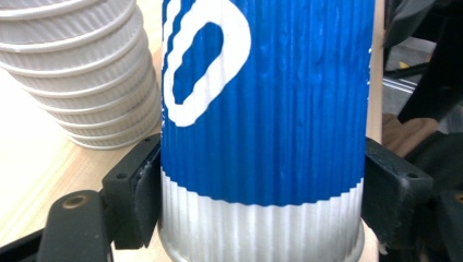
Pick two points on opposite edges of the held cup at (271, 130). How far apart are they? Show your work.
Actual size ≈ 5.4 cm
Opposite edges: (163, 129), (365, 132)
Size in pixels = √((365 − 163)² + (132 − 129)²) = 202 px
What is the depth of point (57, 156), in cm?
17.0
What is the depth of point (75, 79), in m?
0.117
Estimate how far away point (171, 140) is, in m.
0.062
